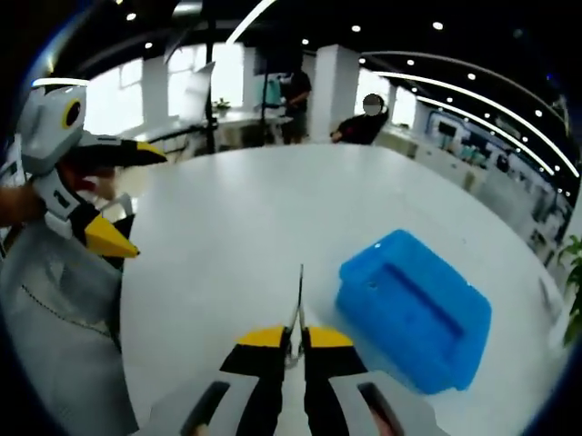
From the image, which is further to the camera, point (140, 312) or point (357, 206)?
point (357, 206)

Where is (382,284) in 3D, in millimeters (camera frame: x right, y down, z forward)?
(109, 66, 213)

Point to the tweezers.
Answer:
(299, 294)

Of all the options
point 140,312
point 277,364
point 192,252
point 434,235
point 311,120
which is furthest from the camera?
point 311,120

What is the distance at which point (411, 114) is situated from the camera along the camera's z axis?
4.138 metres

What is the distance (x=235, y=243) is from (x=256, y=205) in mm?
104

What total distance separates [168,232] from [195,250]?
7.1 centimetres

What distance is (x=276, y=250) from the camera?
252mm

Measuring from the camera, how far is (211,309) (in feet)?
0.570

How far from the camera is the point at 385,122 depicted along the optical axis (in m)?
1.427

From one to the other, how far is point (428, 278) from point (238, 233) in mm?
265

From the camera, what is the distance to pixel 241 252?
9.55 inches

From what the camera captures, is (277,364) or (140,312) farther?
(140,312)

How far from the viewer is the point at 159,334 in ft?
0.451

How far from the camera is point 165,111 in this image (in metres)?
2.464

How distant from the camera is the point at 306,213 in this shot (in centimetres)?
32.8

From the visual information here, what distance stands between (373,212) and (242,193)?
26.1 centimetres

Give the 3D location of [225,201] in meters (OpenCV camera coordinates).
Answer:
(-0.129, -0.057, 0.344)
